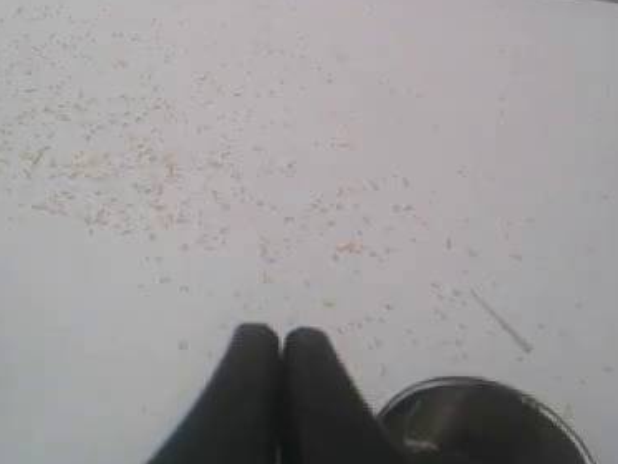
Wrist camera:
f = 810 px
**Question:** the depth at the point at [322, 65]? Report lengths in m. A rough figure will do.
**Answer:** 0.48m

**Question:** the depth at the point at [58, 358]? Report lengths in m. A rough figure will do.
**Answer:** 0.35m

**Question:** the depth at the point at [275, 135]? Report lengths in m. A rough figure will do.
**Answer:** 0.44m

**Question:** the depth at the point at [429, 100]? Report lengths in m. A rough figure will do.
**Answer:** 0.46m

